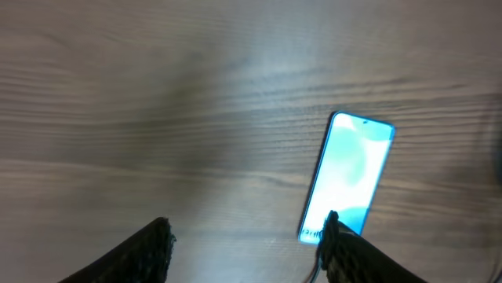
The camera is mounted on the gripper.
The lateral correction needed for the phone @ x=359, y=136 is to the right.
Moving straight along its axis, the tool tip reaches the level of the phone @ x=359, y=136 after 18 cm.
